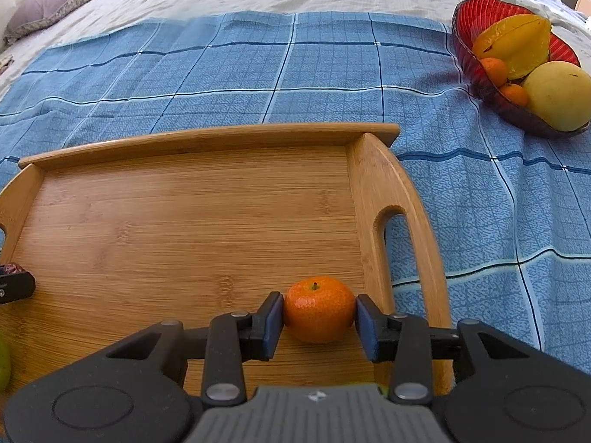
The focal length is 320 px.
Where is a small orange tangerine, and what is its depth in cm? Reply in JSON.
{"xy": [317, 308], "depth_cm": 12.9}
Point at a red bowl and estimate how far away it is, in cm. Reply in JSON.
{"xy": [472, 22], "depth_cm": 30.9}
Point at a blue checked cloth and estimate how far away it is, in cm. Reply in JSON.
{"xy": [516, 205], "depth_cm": 21.8}
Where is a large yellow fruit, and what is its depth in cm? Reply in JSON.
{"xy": [560, 96], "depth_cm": 24.2}
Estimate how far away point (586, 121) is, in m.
0.25
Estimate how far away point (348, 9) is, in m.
0.47
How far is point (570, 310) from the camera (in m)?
0.18
